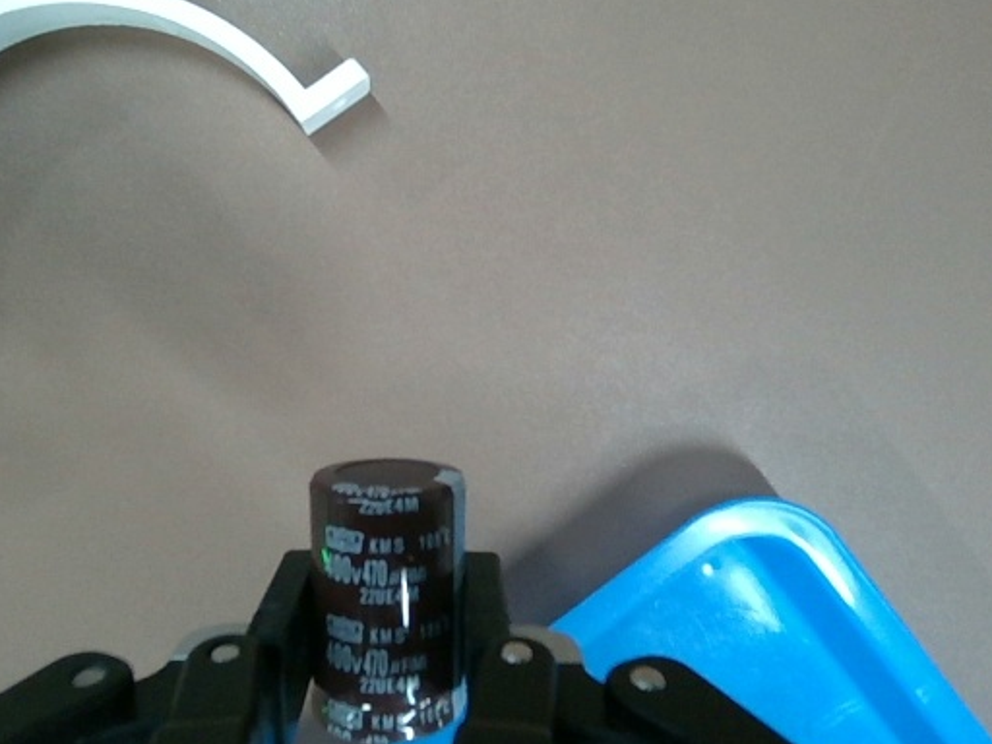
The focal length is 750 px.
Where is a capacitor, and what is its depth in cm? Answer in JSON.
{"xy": [384, 514], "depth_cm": 12.7}
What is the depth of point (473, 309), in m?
0.264
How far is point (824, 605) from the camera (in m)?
0.276
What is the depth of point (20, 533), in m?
0.267
